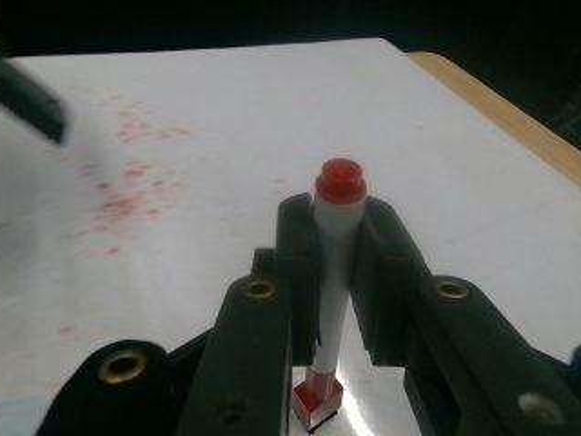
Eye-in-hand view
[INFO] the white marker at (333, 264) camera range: 94 millimetres
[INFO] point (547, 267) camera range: 243 millimetres
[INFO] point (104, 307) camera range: 182 millimetres
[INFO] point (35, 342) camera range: 167 millimetres
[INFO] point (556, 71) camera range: 1387 millimetres
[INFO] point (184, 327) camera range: 181 millimetres
